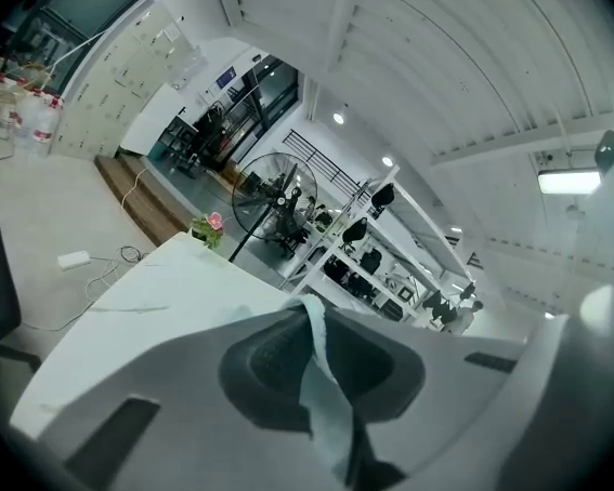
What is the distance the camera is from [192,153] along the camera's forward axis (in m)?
2.919

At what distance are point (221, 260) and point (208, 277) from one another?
140 mm

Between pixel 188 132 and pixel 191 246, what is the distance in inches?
138.85

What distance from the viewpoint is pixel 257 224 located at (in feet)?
4.712

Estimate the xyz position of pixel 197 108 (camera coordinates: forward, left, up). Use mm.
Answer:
(2157, 2135, 2533)

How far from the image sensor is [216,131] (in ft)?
8.986

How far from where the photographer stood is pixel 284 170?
49.81 inches

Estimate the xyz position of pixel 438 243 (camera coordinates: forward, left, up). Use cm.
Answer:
(163.3, -156.8, -1.1)

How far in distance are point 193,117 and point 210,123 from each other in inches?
15.88

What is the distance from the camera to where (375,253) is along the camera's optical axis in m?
2.851

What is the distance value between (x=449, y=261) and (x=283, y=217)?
2191 millimetres

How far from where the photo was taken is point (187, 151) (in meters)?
2.870

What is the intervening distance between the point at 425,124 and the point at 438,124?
17.5 cm

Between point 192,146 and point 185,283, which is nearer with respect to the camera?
point 185,283

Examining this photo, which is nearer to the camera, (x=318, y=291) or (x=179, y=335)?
(x=179, y=335)

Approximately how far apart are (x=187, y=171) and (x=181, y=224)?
1.805 metres

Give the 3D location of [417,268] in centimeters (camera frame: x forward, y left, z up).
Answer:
(152.0, -116.0, -26.7)

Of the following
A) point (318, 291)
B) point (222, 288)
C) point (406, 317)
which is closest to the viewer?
point (222, 288)

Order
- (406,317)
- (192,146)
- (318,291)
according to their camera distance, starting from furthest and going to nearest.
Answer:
(192,146) > (406,317) > (318,291)

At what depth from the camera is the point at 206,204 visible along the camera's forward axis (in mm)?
2183

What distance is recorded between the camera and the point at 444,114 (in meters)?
1.074

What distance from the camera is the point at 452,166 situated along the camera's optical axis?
57.49 inches

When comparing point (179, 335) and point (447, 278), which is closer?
point (179, 335)
